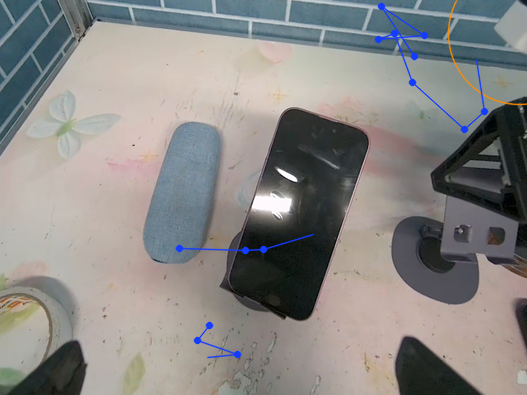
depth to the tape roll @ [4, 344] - 28 centimetres.
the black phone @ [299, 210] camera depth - 24 centimetres.
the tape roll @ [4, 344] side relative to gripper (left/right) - Left.
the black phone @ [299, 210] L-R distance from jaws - 5 centimetres to the right.
